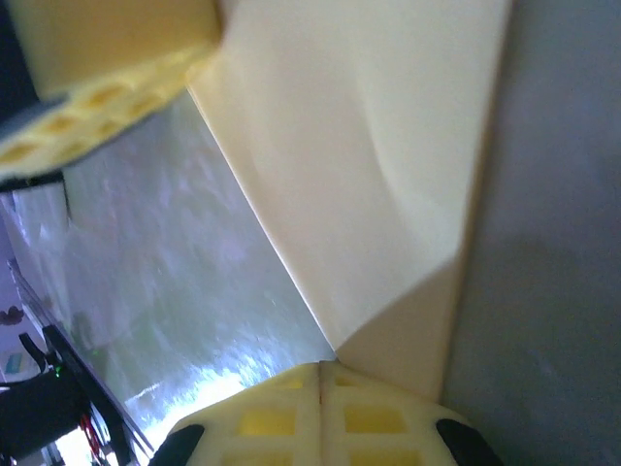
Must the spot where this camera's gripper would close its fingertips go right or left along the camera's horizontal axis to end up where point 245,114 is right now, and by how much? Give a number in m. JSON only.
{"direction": "left", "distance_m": 0.017}

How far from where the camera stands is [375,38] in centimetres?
6.1

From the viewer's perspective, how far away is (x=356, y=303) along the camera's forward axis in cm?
8.0

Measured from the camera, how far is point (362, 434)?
0.061 meters

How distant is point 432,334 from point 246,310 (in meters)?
0.060

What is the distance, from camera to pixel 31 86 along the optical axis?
63mm

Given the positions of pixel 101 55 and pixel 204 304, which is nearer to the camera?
pixel 101 55

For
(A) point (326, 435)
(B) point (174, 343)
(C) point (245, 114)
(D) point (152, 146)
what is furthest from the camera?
(B) point (174, 343)

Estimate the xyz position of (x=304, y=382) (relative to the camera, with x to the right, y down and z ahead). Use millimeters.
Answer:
(-2, 31, 80)

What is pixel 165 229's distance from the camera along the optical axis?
5.42 inches

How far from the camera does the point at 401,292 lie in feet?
0.235

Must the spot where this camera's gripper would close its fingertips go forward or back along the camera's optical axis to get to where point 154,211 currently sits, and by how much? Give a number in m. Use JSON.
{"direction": "forward", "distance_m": 0.047}

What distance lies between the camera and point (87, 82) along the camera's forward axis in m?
0.066

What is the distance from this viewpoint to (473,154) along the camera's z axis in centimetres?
5.5

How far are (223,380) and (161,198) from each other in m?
0.070

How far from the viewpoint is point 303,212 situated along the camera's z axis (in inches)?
3.31

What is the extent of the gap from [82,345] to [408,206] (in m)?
0.350

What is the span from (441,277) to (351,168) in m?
0.026

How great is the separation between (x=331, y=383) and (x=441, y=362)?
0.91 inches

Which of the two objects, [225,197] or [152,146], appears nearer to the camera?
[225,197]

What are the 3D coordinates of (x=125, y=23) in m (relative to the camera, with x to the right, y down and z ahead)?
(-0.035, -0.039, 0.069)

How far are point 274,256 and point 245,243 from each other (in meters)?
0.012

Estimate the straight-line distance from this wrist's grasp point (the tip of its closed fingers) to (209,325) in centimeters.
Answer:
5.7

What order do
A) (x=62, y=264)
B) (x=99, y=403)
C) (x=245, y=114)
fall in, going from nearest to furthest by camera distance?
(x=245, y=114), (x=62, y=264), (x=99, y=403)

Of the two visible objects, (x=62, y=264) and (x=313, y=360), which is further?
(x=62, y=264)

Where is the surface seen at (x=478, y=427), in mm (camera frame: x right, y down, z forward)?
(30, 35, 68)

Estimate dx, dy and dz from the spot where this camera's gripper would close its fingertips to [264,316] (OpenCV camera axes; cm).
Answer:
(-1.6, -1.3, 1.4)
